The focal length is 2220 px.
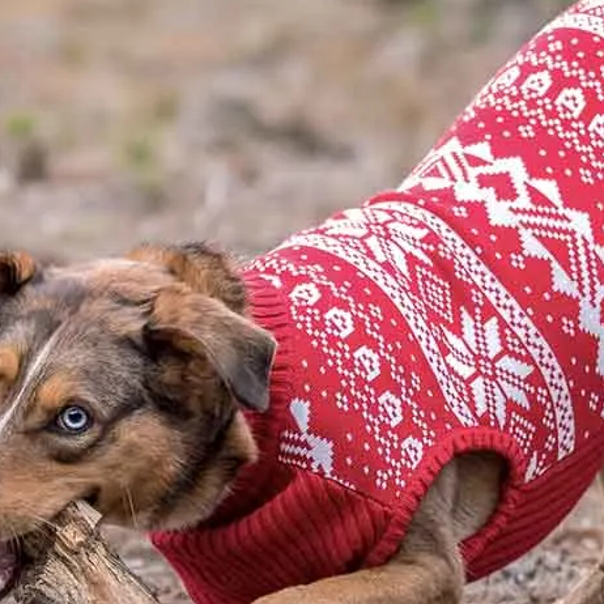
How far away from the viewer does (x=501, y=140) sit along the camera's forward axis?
6482mm

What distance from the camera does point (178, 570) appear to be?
6.20m

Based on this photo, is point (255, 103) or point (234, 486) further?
point (255, 103)

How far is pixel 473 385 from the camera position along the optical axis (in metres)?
5.96

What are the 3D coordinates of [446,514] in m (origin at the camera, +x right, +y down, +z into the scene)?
(0.39, 0.57, 5.96)

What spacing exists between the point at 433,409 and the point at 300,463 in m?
0.39

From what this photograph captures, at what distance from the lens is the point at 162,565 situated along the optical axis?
779cm

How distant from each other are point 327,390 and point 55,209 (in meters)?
8.54

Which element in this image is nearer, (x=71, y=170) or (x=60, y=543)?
(x=60, y=543)

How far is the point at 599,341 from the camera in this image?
20.5ft

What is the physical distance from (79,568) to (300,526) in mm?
580

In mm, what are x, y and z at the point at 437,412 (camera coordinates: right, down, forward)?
(356, 291, 5844)

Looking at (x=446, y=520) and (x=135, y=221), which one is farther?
(x=135, y=221)

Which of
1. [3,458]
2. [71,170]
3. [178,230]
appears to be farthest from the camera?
[71,170]

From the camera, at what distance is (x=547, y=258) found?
6.21m

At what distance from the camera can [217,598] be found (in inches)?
243

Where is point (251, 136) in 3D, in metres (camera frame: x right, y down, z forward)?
(-0.37, -1.22, 16.31)

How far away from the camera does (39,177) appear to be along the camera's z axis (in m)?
15.1

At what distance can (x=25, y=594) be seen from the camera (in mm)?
5637

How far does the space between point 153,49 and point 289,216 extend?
986 cm

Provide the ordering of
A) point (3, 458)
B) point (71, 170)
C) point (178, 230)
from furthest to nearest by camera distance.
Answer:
point (71, 170) > point (178, 230) > point (3, 458)

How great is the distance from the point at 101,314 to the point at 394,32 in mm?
16260

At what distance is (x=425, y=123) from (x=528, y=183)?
1022 cm
